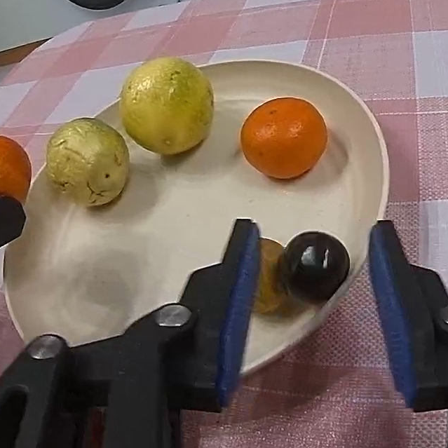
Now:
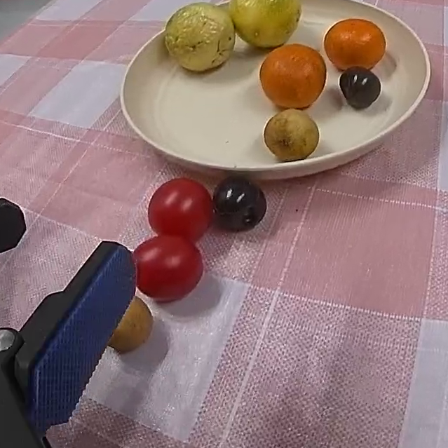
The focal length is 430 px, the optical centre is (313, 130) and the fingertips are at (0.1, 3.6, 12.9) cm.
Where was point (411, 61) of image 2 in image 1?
[364, 144]
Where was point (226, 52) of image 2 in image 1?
[111, 184]
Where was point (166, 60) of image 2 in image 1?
[59, 198]
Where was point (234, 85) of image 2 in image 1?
[139, 222]
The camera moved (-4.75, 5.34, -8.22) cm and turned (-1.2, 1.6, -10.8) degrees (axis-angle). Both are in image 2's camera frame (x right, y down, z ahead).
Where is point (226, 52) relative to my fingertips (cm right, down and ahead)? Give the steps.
Match in image 1: (111, 184)
Lens distortion: noticeable, but triangulation still works here
Without the rotation = (111, 184) rotated by (1.2, -1.6, 10.8) degrees = (91, 135)
Disparity in x = 91 − 226 = -135 px
Pixels from centre = 91 − 313 = -222 px
Depth = (focal length × move right − pixels from centre × move ahead) ÷ disparity = (430 × (-4.75) − (-222) × (-8.22)) ÷ (-135) = (-2042.5 − 1824.84) ÷ (-135) = -3867.34 ÷ (-135) = 28.6 cm
Right of the camera ≈ -6.0 cm
Down from the camera ≈ -5.3 cm
Offset = (right, down, depth) − fingertips = (-6.0, -5.3, 28.6) − (0.1, 3.6, 12.9) = (-6.1, -8.9, 15.7) cm
Is that point where the fingertips would close? no
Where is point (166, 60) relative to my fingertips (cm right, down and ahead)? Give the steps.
Match in image 1: (59, 198)
Lens distortion: too large to triangulate
Depth ≈ 30.0 cm
Right of the camera ≈ -10.8 cm
Down from the camera ≈ -5.1 cm
Offset = (right, down, depth) − fingertips = (-10.8, -5.1, 30.0) − (0.1, 3.6, 12.9) = (-10.9, -8.7, 17.1) cm
Is that point where the fingertips would close? no
